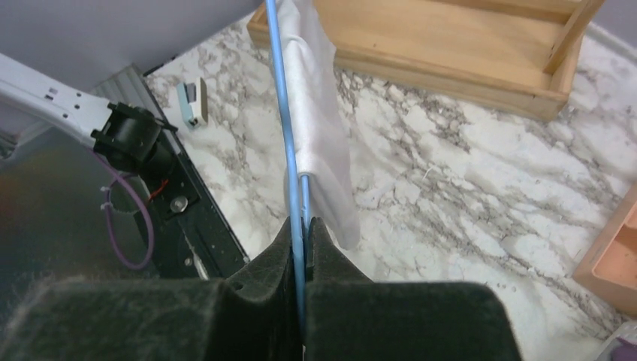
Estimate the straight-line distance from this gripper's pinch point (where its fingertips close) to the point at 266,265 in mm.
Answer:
62

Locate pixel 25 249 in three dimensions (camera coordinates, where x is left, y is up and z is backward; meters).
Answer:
(0.510, -0.115, -0.556)

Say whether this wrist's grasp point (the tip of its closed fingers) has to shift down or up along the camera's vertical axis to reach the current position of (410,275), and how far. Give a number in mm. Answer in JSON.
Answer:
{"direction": "down", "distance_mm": 111}

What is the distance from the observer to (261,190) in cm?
54.3

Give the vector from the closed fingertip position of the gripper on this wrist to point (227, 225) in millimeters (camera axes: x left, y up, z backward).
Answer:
(147, -51, -382)

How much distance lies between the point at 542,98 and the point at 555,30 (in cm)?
20.3

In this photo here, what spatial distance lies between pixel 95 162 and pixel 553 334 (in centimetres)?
78.4

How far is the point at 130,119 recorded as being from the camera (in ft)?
1.51

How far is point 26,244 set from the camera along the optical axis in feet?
1.84

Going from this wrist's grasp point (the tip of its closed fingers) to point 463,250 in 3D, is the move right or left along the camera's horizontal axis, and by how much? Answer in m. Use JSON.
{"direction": "right", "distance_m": 0.207}

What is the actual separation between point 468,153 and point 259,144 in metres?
0.35

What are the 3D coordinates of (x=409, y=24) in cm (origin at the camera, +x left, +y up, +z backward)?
(-17.7, 31.3, -64.2)

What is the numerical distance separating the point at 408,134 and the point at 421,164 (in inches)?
2.30

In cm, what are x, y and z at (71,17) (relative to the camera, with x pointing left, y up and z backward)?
(44.9, 29.8, -58.2)

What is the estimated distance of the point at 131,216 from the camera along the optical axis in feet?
1.82

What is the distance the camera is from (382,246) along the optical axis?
47.8 centimetres

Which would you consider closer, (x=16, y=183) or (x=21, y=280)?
(x=21, y=280)

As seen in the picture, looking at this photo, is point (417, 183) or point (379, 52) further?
point (379, 52)

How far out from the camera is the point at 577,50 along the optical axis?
503mm

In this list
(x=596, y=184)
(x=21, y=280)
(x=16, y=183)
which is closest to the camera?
(x=596, y=184)

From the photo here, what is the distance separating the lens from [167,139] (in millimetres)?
605

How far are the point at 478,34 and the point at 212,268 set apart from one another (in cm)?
63.0

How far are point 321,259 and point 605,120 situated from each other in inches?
24.64

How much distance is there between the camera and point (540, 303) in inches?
16.48

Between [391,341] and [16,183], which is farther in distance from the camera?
[16,183]

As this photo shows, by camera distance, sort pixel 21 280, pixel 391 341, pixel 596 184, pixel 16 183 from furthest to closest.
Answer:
pixel 16 183, pixel 21 280, pixel 596 184, pixel 391 341

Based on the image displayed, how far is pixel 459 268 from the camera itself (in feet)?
1.48
